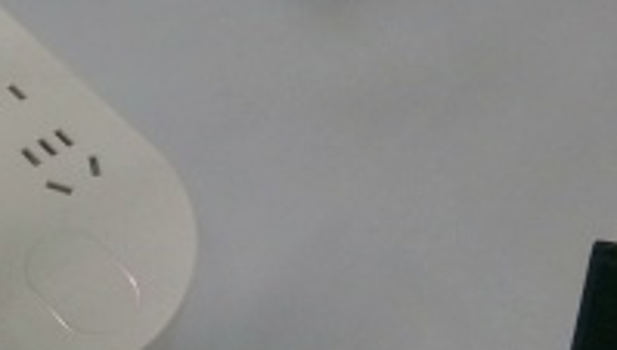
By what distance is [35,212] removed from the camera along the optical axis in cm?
18.2

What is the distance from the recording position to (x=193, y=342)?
0.680ft

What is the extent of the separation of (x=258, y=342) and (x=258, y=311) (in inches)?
0.44

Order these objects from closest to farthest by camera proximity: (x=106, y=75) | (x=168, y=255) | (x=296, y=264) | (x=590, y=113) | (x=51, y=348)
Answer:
1. (x=51, y=348)
2. (x=168, y=255)
3. (x=296, y=264)
4. (x=106, y=75)
5. (x=590, y=113)

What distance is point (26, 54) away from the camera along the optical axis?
21.7cm

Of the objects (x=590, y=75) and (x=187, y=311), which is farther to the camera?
(x=590, y=75)

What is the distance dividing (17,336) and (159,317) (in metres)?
0.04

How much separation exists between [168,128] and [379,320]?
0.347 ft

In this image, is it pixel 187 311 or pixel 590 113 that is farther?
pixel 590 113

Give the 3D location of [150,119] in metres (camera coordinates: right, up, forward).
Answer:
(-0.062, 0.022, 0.257)

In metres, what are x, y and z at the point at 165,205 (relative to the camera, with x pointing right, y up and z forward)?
(-0.043, -0.009, 0.198)

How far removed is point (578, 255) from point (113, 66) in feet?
0.65

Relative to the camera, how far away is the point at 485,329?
0.25 m

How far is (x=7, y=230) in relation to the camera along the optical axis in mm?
176

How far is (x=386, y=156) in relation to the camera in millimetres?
283

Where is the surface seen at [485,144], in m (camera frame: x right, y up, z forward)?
(0.073, 0.013, 0.306)

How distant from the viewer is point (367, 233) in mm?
256

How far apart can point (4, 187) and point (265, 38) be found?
0.503 ft

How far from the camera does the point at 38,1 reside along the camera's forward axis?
0.28 meters

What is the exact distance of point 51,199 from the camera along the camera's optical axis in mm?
186

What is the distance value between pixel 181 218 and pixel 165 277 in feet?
0.07

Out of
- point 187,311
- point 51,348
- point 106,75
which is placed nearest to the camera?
point 51,348
